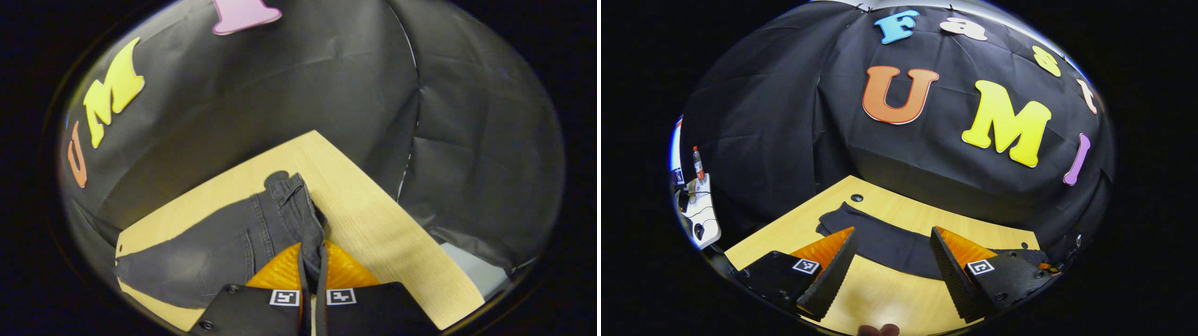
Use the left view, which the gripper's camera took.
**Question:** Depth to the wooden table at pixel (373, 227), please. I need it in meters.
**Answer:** I'd say 0.179 m.

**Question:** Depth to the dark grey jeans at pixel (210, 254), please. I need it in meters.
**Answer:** I'd say 0.216 m.

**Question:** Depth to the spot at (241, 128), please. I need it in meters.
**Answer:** I'd say 0.411 m.

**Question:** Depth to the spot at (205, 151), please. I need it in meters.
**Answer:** I'd say 0.407 m.

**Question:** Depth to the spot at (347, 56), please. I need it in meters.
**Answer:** I'd say 0.346 m.

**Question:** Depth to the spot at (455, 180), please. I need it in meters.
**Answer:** I'd say 0.449 m.

